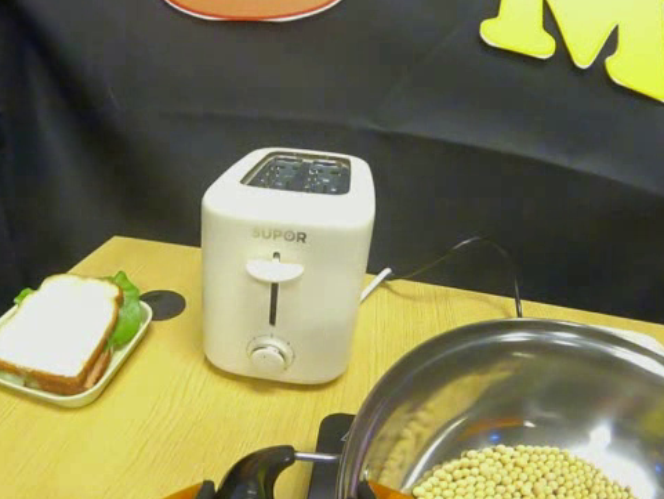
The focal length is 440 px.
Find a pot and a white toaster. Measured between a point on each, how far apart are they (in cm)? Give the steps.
Pot: pixel (519, 382), depth ≈ 22.5 cm
White toaster: pixel (293, 198), depth ≈ 27.9 cm
Gap across the image ≈ 18.2 cm
Depth gap = 27.9 − 22.5 = 5.4 cm
Straight-line distance = √(gap across the image² + depth gap²) = √(18.2² + 5.4²) = 19.0 cm
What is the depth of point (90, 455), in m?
0.247
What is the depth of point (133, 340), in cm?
33.0
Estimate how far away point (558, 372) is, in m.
0.221
